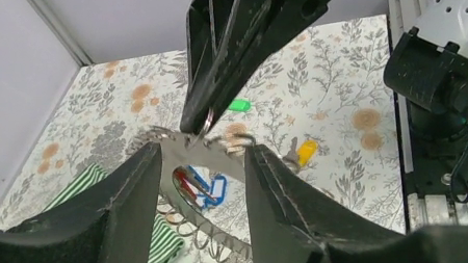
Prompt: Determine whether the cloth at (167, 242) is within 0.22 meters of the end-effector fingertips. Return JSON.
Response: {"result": false}

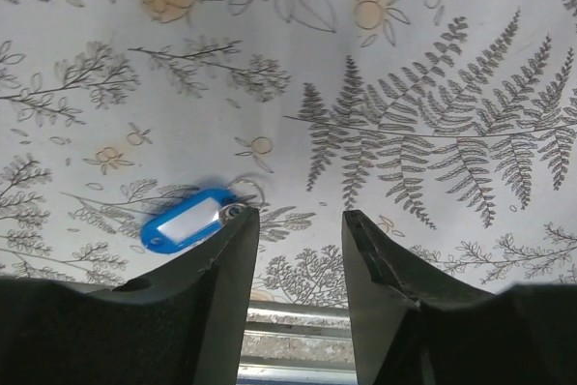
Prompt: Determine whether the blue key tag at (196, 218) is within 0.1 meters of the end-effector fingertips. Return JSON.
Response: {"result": true}

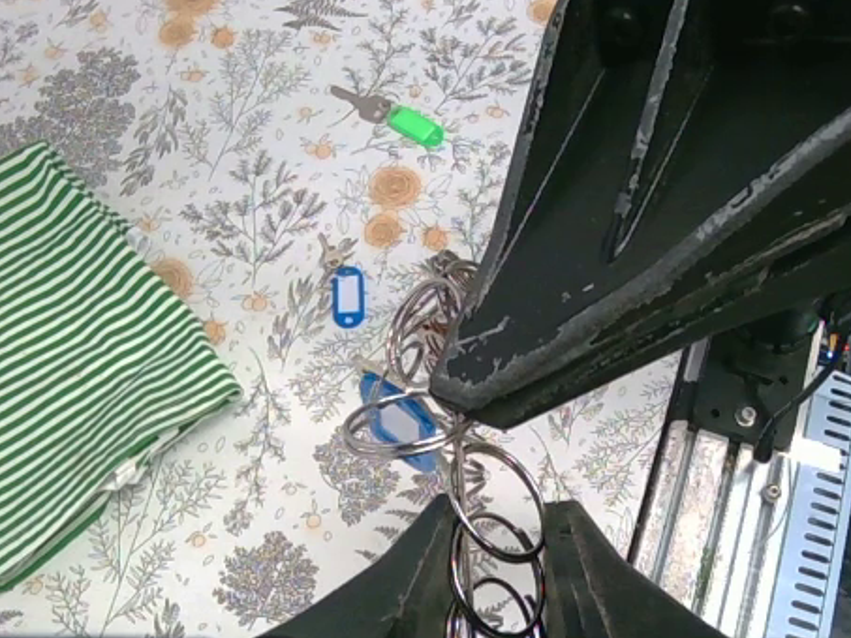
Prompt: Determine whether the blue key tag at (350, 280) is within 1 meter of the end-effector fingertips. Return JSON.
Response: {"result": true}

